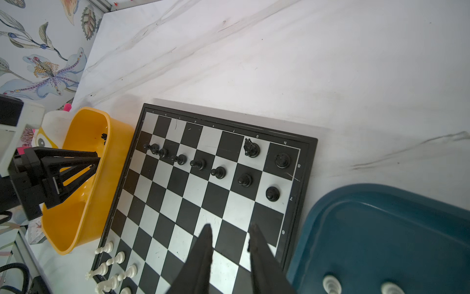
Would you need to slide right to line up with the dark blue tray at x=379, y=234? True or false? true
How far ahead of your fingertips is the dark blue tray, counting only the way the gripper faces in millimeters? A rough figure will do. about 41 mm
